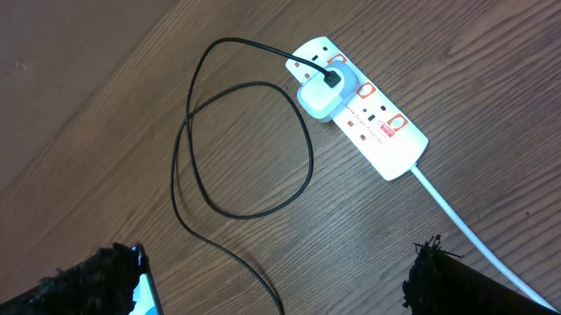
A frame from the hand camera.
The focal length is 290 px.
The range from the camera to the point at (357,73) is 14.0 in.
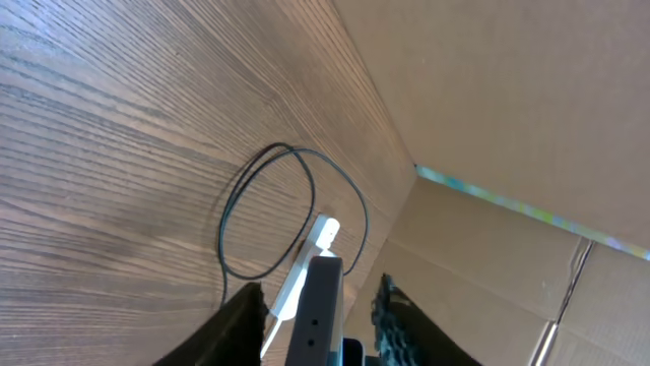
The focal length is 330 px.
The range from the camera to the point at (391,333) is 3.3 in.
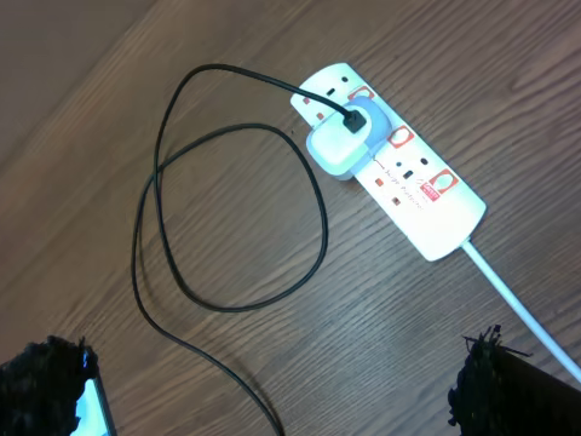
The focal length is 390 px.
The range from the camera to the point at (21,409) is 2.8 in.
